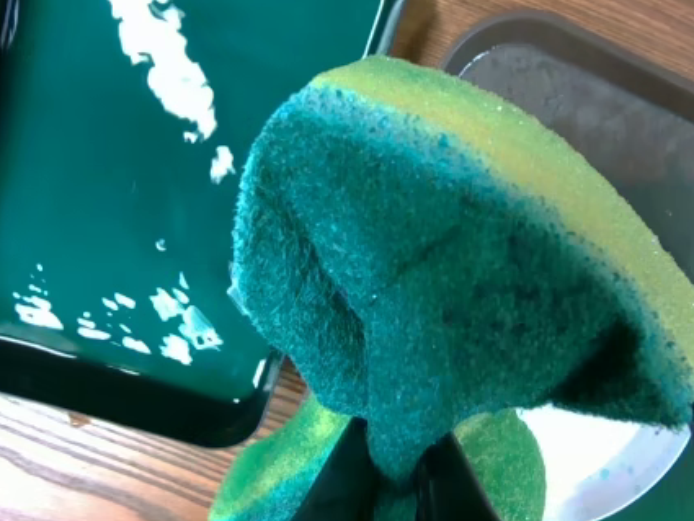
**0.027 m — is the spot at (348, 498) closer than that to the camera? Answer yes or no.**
No

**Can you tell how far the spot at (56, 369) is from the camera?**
0.305 m

